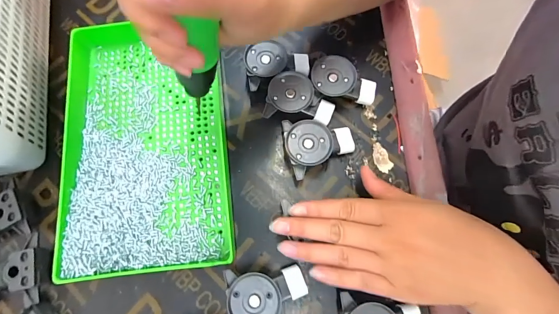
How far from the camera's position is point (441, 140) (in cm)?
35.9

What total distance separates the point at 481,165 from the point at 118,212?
319mm

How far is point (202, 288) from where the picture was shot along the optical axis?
268 mm

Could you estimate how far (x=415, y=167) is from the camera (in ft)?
0.961

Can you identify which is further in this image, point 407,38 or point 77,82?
point 407,38

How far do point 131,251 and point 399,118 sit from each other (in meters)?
0.282

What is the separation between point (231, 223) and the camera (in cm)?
26.7

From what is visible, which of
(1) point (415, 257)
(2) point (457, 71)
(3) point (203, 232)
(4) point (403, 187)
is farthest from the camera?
(2) point (457, 71)

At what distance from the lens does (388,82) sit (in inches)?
12.69

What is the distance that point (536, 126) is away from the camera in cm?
21.2

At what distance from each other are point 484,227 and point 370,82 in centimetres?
16.0

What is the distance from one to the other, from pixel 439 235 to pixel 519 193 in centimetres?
6.9

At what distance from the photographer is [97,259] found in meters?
0.244

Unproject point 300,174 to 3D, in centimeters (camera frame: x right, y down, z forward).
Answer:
(1.9, 1.6, 28.1)

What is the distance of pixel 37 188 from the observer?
288 mm

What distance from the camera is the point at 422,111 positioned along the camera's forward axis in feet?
1.002

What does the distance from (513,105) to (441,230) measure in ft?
0.338

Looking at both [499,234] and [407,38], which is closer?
[499,234]

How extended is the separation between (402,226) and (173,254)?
18.9cm

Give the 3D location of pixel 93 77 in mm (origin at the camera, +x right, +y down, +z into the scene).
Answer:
(-199, -85, 305)

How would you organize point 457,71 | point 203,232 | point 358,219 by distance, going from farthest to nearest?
point 457,71
point 203,232
point 358,219

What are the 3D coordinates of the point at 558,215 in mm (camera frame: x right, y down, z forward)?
(177, 37, 203)

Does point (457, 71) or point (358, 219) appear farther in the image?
point (457, 71)
